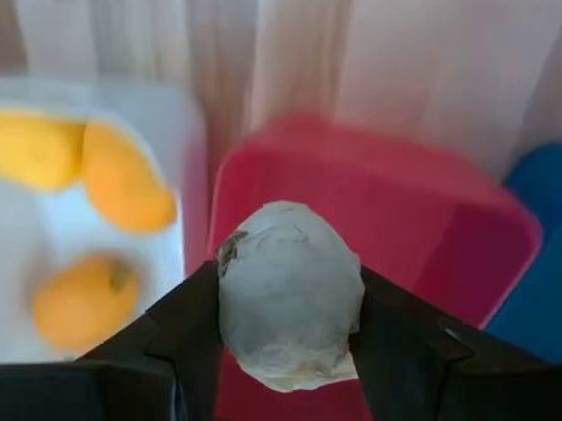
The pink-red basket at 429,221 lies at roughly 23.4 centimetres from the camera.
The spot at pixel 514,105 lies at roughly 20.0 centimetres from the camera.
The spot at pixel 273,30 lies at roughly 19.5 centimetres from the camera.
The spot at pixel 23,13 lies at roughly 20.5 centimetres from the camera.
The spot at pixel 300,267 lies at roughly 9.2 centimetres from the camera.
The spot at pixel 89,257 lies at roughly 26.5 centimetres from the camera.
